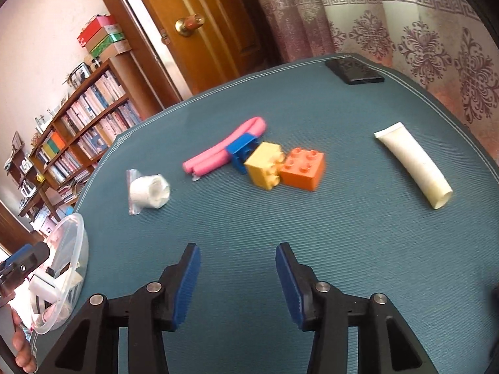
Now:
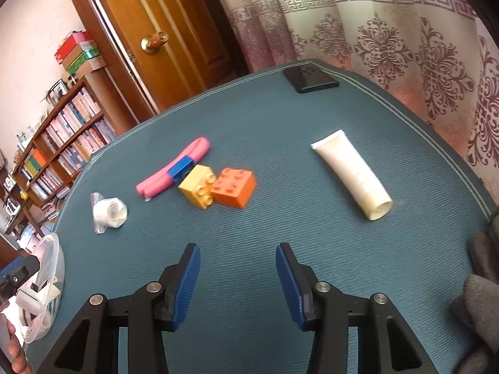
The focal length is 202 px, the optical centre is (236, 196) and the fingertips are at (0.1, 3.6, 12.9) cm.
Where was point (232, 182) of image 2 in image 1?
[306, 162]
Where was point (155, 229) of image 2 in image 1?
[205, 210]
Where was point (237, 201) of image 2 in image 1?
[311, 182]
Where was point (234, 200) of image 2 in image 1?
[308, 180]
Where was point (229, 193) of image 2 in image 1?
[304, 173]
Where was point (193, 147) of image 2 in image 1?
[249, 125]
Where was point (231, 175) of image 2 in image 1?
[302, 155]
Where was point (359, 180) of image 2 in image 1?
[425, 170]
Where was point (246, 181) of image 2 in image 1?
[320, 162]
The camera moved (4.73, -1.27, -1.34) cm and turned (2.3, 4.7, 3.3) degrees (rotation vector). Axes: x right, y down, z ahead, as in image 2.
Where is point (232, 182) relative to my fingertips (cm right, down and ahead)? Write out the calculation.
Match in image 1: (306, 162)
Lens distortion: small
Corrected for the turn = (306, 162) rotated by (-2.3, -4.7, -3.3) degrees = (286, 168)
Shift in x = 286 - 232 = 54 px
Pixels from centre = 286 - 236 = 50 px
Depth = (focal length × move right - pixels from centre × move ahead) / shift = (202 × 4.73 - 50 × (-1.34)) / 54 = (955.46 - (-67)) / 54 = 1022.46 / 54 = 18.9 cm
Right of the camera = (x - centre x) × depth / focal length = (232 - 236) × 18.9 / 202 = -0.4 cm
Down from the camera = (y - centre y) × depth / focal length = (182 - 196) × 18.9 / 202 = -1.3 cm
Offset = (right, down, depth) - fingertips = (-0.4, -1.3, 18.9) - (0.1, 3.6, 12.9) = (-0.5, -4.9, 6.0) cm
Would closing now pinch that exact spot? no
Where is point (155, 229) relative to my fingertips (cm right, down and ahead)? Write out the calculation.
Match in image 1: (205, 210)
Lens distortion: too large to triangulate
Depth by eye ≈ 21.4 cm
Right of the camera ≈ -9.1 cm
Down from the camera ≈ 3.7 cm
Offset = (right, down, depth) - fingertips = (-9.1, 3.7, 21.4) - (0.1, 3.6, 12.9) = (-9.2, 0.1, 8.5) cm
Would closing now pinch that exact spot? no
